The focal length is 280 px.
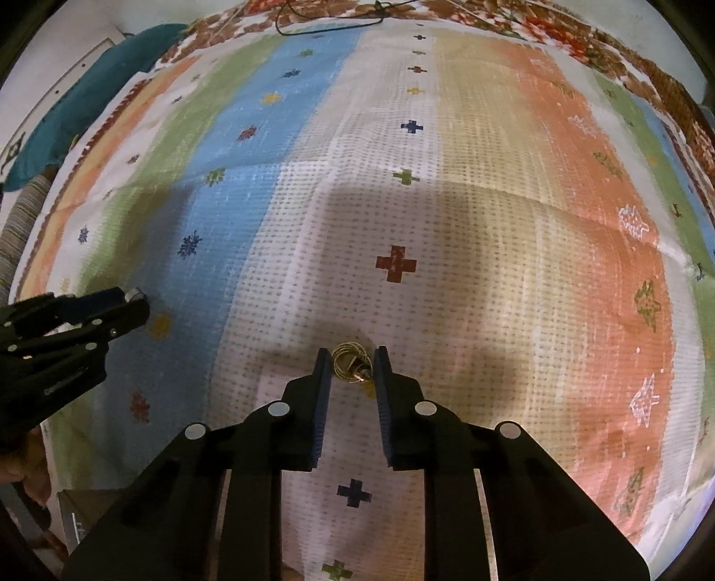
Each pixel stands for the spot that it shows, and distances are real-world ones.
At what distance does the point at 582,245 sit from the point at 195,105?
41.3cm

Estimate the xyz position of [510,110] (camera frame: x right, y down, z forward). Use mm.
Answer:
(136, -161, 176)

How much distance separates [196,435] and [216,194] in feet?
0.551

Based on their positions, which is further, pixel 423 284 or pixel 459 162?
pixel 459 162

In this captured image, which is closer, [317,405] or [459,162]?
[317,405]

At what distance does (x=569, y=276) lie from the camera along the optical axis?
4.86 inches

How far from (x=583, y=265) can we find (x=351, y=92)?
22.8 centimetres

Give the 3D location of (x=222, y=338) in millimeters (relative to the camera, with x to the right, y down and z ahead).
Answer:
(-73, 25, 135)

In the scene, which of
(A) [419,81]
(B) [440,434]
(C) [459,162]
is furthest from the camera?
(A) [419,81]

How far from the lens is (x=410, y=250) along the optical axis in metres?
0.139

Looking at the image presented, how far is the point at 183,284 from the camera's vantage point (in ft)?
0.495

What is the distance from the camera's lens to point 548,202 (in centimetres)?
14.0

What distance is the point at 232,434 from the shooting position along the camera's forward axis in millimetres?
71

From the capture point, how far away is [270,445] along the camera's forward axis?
0.207ft

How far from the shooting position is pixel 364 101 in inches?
7.54

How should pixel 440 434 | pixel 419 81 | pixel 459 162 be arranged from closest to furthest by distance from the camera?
pixel 440 434
pixel 459 162
pixel 419 81

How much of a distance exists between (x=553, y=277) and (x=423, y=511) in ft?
0.451

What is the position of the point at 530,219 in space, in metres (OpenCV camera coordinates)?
(0.105, -0.044, 0.137)

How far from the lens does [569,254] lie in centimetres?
12.7

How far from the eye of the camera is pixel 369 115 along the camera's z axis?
18.3 cm

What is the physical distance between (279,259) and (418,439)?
115 millimetres

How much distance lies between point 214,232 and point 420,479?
18.5 centimetres
